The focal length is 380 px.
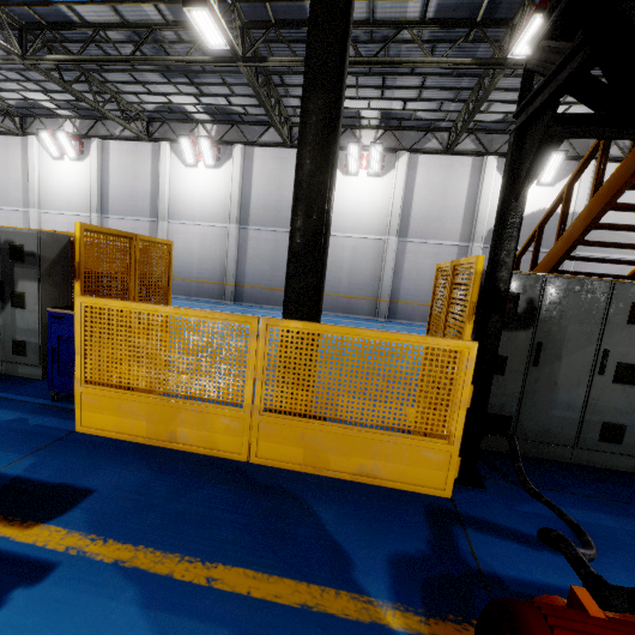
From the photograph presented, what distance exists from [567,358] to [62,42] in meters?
18.0

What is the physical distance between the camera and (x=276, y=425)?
3.77 metres

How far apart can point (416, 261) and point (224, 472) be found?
56.5 feet

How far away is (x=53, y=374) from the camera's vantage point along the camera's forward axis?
4.70 metres

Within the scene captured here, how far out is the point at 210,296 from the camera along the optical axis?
67.9 ft

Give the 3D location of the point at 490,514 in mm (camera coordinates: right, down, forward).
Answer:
(1536, 1765, 3416)

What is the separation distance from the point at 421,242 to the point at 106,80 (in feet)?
51.0

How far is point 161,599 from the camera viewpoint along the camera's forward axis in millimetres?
2099

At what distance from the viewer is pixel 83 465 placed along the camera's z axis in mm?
3381

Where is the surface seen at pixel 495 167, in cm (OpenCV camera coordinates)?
(801, -676, 1833)

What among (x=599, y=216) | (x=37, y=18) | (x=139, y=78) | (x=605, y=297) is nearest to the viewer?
(x=605, y=297)

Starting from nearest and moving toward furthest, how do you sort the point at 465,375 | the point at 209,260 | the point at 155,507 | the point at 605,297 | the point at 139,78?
the point at 155,507, the point at 465,375, the point at 605,297, the point at 139,78, the point at 209,260

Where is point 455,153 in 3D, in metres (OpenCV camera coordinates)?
(6.35, -7.51, 18.64)

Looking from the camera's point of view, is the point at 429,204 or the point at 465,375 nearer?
the point at 465,375

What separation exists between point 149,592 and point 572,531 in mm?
3397

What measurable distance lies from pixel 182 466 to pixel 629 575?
370 centimetres

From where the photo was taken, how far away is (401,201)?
18929 mm

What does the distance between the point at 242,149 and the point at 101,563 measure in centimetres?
2011

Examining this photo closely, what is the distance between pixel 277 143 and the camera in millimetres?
19498

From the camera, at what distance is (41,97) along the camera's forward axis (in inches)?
733

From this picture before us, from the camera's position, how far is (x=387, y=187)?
62.7 feet

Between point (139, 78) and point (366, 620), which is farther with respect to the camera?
point (139, 78)
